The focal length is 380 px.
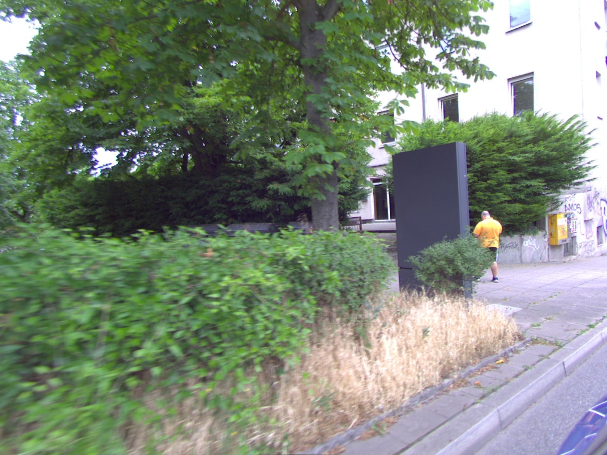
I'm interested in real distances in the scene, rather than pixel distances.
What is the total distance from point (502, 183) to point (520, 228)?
89.6 inches

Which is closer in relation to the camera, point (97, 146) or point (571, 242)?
point (97, 146)

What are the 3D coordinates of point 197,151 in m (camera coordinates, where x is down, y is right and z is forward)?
(-2.80, -4.05, 14.24)

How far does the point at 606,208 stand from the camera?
1595cm

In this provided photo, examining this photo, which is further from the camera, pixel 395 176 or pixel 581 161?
pixel 581 161

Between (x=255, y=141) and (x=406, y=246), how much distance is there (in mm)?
3169

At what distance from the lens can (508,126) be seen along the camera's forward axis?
11.4 meters

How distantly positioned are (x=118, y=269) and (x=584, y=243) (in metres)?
16.9

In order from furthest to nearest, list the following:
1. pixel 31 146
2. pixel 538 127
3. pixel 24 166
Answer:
pixel 538 127
pixel 31 146
pixel 24 166

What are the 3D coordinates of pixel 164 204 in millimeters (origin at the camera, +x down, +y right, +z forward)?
(-684, -4327, 11662)

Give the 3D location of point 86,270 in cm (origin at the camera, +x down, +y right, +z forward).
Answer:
(141, -734, 1265)

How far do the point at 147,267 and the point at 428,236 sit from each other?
10139 mm

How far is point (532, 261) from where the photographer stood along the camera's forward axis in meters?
12.3

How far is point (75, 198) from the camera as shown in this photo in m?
13.2

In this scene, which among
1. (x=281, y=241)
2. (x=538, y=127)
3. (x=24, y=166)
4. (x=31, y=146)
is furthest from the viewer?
(x=538, y=127)

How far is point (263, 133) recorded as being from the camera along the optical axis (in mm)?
5205

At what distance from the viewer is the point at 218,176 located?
34.9 feet

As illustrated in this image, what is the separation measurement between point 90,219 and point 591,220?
1888cm

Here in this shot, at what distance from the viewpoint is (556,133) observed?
1194cm

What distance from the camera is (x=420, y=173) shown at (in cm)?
619

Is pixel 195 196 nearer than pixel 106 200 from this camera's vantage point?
Yes

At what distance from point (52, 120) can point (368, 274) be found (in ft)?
28.9

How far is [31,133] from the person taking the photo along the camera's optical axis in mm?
9835
